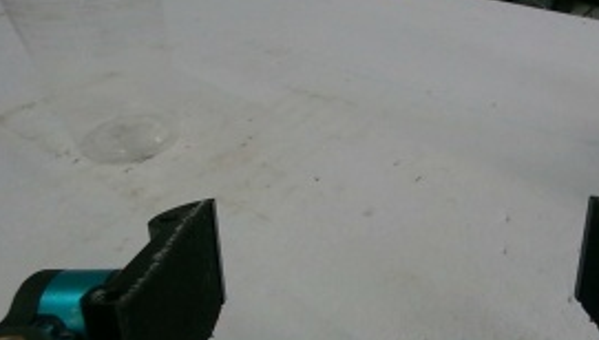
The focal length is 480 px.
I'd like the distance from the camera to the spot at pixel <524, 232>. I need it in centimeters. In this image, the depth of the spot at pixel <524, 232> is roughly 17.4 centimeters.
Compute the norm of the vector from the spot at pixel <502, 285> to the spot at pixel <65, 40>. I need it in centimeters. The actual distance between the spot at pixel <502, 285> and the spot at pixel <65, 40> is close to 18.6 centimeters.
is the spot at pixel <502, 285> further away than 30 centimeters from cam No.
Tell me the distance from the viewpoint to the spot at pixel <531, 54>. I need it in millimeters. The range from the camera to the spot at pixel <531, 54> is 313 millimeters.
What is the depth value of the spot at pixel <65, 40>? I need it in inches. In camera coordinates, the spot at pixel <65, 40> has a depth of 7.8 inches.
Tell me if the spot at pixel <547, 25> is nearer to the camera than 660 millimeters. Yes.
